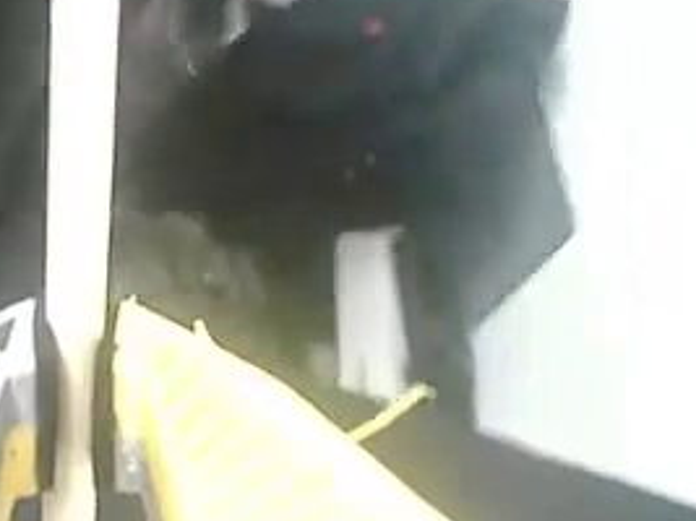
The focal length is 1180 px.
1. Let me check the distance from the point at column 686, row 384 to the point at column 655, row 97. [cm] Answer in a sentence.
Measured point to point, the point at column 686, row 384 and the point at column 655, row 97 are 20.3 cm apart.
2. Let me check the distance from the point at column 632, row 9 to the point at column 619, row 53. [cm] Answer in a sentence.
Measured point to point, the point at column 632, row 9 and the point at column 619, row 53 are 3.5 cm apart.
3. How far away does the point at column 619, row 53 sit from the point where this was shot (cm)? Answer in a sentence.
The point at column 619, row 53 has a depth from the camera of 90.4 cm.
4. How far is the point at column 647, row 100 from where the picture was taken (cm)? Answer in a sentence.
From the lens, the point at column 647, row 100 is about 87.7 cm away.
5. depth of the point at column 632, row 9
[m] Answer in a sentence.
The range from the camera to the point at column 632, row 9 is 0.906 m.
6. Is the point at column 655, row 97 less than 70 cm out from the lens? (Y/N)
N
